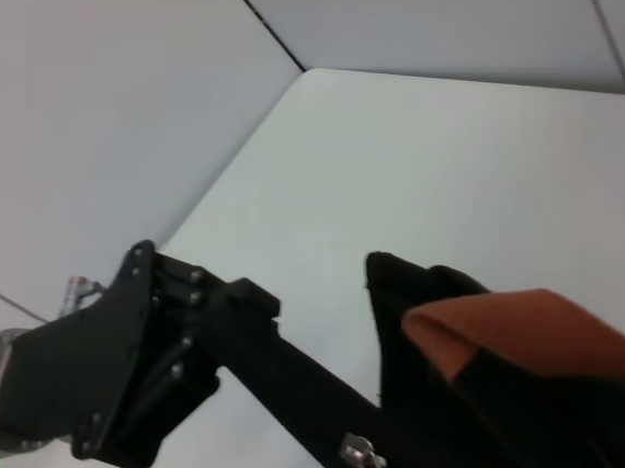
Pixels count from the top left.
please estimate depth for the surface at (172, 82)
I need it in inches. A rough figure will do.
About 28 in
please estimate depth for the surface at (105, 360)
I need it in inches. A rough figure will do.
About 10 in
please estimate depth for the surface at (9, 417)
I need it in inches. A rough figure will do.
About 12 in
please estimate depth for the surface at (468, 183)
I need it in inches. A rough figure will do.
About 20 in
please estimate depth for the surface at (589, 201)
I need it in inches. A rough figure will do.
About 17 in
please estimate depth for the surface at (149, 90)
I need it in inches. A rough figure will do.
About 27 in
